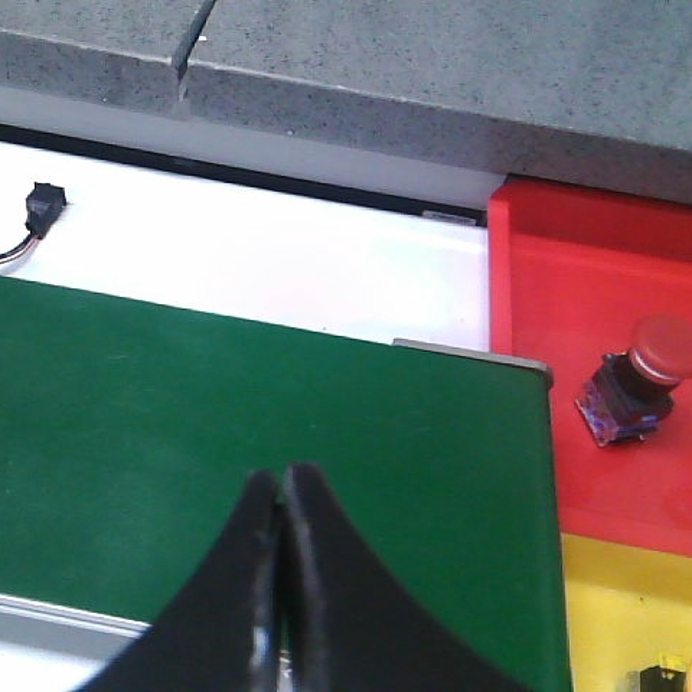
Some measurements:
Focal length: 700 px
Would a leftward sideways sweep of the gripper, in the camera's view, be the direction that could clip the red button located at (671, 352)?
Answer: No.
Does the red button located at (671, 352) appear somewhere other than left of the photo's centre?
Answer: Yes.
